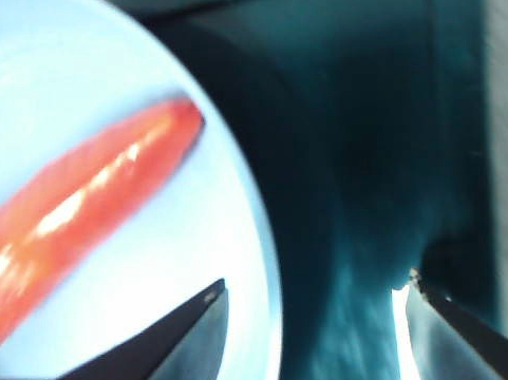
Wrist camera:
The hand-frame displacement from the fingertips to the plate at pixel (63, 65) is 3.5 in left, 2.2 in up and 2.7 in forward.
In the end effector frame, the vertical misalignment between the approach axis and the black tray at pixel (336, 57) is 2.4 in up.
From the end effector fingertips to the carrot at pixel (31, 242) it is 4.2 in.
